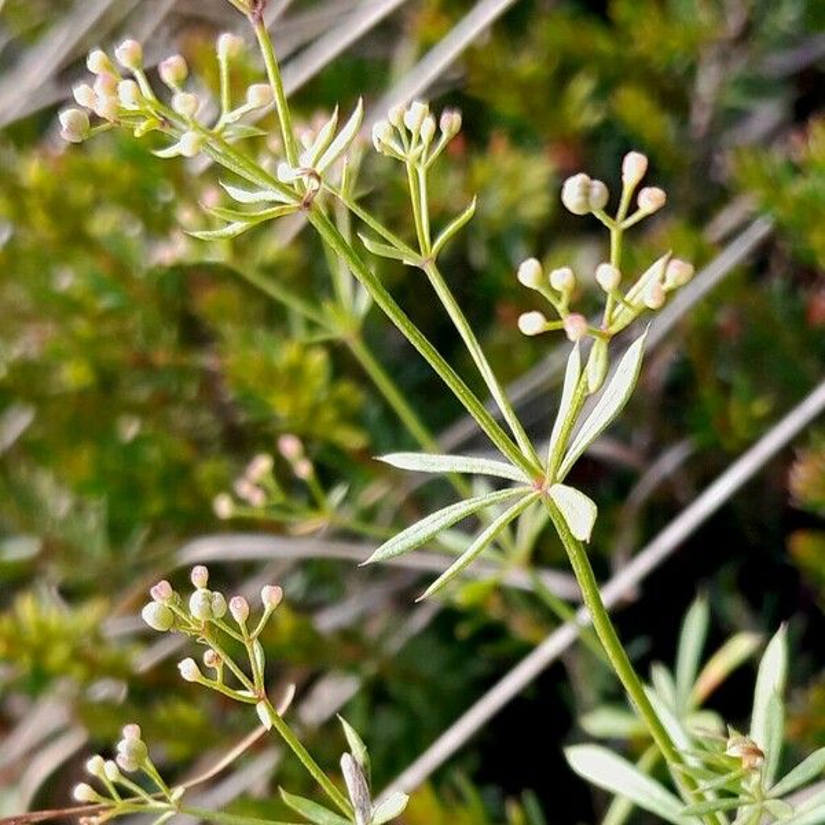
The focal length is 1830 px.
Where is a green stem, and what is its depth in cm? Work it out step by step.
Location: (418, 340)
Edge pixels: (311, 208), (531, 475)
Size in pixels = √((531 - 311)² + (475 - 208)²) = 346 px
Real size ≈ 1.7 cm
Distance from the camera = focal length · real size / size in pixels = 1830 · 1.7 / 346 = 9.0 cm
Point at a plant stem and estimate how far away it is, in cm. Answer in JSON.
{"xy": [307, 761], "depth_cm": 9.6}
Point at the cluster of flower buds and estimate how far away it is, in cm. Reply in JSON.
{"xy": [150, 106], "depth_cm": 9.2}
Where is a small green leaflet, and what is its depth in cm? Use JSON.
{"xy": [442, 523], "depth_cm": 9.5}
